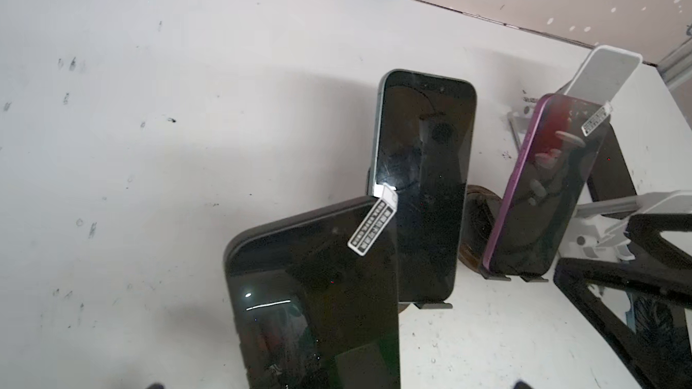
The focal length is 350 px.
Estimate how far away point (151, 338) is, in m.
0.241
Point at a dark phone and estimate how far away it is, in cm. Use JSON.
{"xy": [312, 294], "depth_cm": 13.9}
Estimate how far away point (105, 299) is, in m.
0.243
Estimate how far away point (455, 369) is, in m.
0.292
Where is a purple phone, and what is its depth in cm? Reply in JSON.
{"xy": [570, 122], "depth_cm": 27.2}
